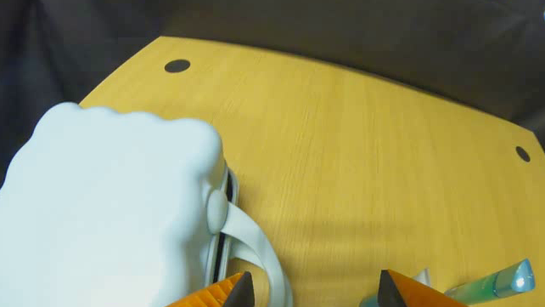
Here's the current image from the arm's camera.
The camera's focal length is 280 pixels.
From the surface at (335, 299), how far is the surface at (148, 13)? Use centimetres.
approx 80 cm

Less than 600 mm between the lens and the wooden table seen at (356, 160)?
yes

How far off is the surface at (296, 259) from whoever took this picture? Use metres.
Around 0.30 m.

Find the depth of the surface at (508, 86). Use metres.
Around 0.44 m.

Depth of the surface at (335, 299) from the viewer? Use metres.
The camera is 0.26 m from the surface at (335, 299).

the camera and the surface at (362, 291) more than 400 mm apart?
no

